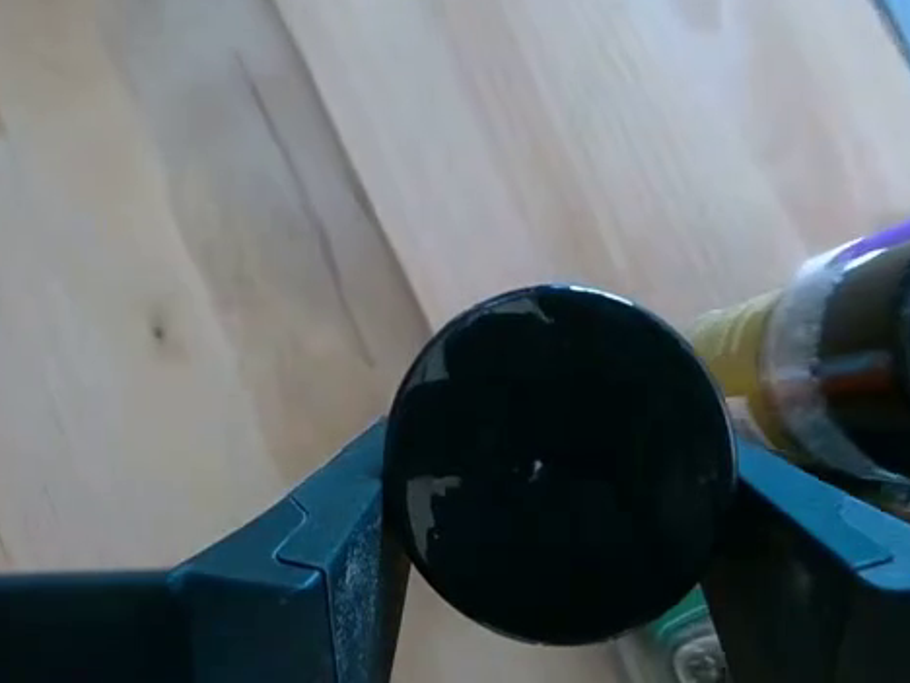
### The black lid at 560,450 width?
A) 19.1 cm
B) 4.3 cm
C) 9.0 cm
B

